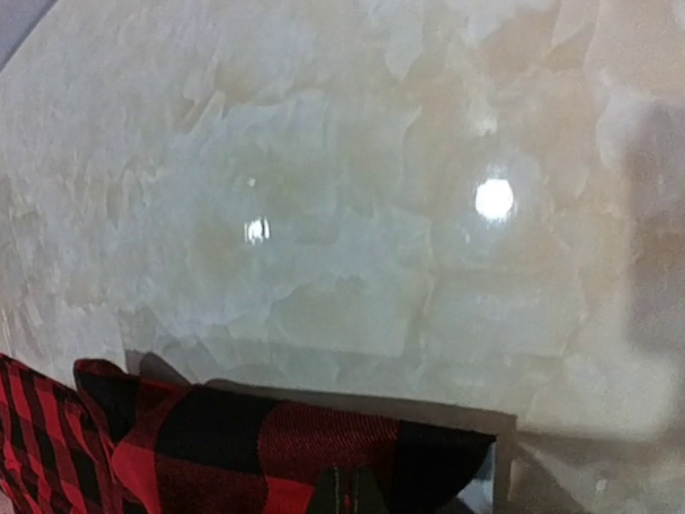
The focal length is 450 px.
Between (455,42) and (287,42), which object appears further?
(287,42)

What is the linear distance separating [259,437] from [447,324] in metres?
0.060

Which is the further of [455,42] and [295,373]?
[295,373]

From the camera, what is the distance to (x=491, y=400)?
0.346 feet

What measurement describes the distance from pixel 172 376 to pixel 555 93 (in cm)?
16.8

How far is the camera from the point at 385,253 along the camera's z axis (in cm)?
11.7

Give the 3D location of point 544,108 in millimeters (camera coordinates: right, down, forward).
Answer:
(46, -34, 91)

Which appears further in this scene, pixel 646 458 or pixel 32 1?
pixel 32 1

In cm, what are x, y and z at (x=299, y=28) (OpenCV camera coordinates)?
(-1.3, -6.9, 12.3)

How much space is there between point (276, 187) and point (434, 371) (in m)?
0.070

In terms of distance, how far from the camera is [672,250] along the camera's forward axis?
80mm

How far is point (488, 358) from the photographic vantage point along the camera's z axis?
105 millimetres

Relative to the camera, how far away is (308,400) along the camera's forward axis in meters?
0.136

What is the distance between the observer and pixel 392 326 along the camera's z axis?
4.64 inches

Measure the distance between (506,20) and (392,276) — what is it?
7.1cm

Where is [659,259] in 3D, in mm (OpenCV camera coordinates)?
(70, 1, 82)

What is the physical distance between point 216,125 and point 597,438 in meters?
0.147

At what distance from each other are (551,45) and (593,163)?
2.9 centimetres

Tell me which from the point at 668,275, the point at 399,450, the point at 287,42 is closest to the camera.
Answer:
the point at 668,275

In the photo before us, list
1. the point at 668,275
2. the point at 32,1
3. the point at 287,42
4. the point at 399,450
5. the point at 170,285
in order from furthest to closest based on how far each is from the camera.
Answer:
the point at 32,1 > the point at 170,285 > the point at 287,42 > the point at 399,450 > the point at 668,275

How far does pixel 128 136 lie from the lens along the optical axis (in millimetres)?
172

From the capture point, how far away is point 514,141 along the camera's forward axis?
9.6 cm

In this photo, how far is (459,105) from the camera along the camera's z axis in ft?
0.334
